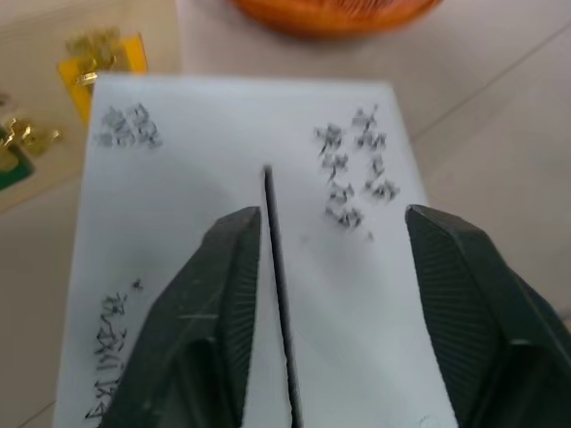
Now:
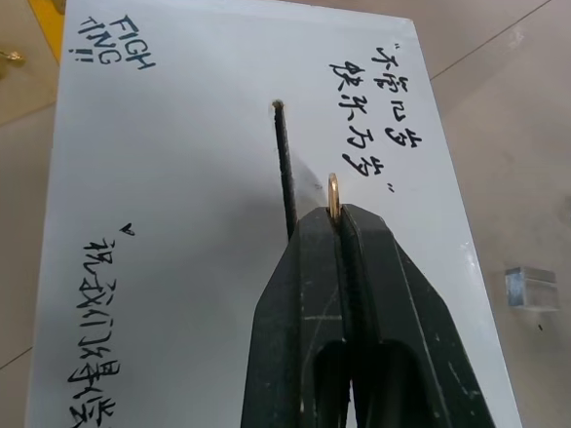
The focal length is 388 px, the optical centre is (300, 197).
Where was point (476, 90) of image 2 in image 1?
[477, 133]
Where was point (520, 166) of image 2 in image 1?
[526, 203]
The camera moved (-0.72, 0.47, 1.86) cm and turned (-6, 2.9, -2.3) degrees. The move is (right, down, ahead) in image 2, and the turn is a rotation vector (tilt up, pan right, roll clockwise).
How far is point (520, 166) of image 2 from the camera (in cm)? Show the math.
Same point in image 1: (526, 203)
Lens distortion: small
With the camera's turn undone = (526, 203) rotated by (6, -2.9, 2.3) degrees = (501, 171)
Shift in x = 501 - 520 = -19 px
Pixels from centre = 501 - 300 = 201 px
Depth = (focal length · move right - pixels from centre · move ahead) / shift = (388 · (-0.72) - 201 · 1.86) / (-19) = (-279.36 - 373.86) / (-19) = -653.22 / (-19) = 34.4 cm
